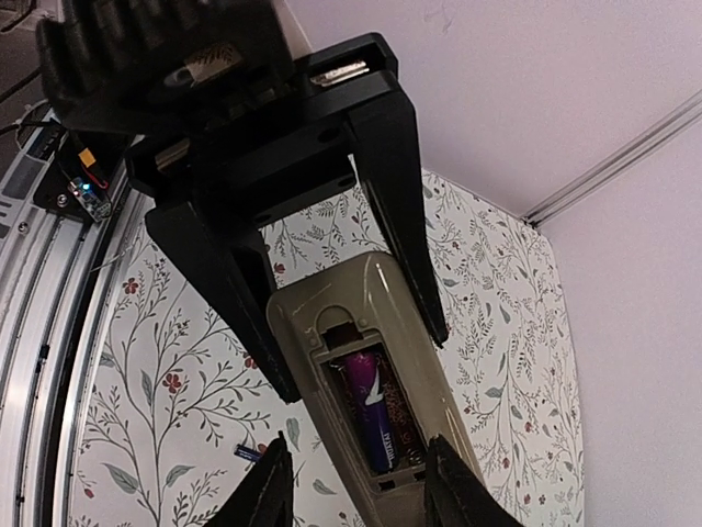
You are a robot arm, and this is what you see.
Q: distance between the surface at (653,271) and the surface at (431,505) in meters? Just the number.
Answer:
0.641
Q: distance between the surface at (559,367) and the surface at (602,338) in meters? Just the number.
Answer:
0.101
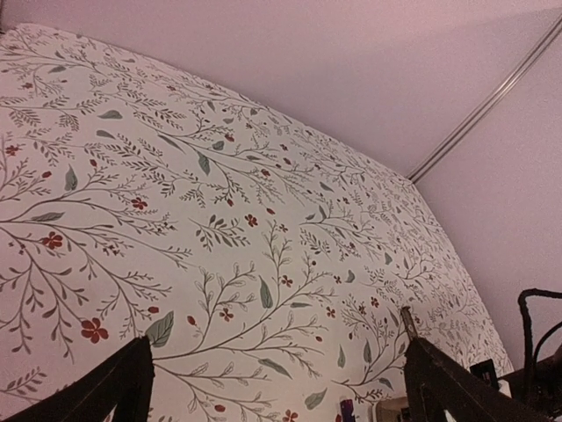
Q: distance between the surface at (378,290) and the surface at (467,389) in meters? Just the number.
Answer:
0.358
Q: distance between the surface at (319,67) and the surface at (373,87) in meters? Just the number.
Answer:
0.157
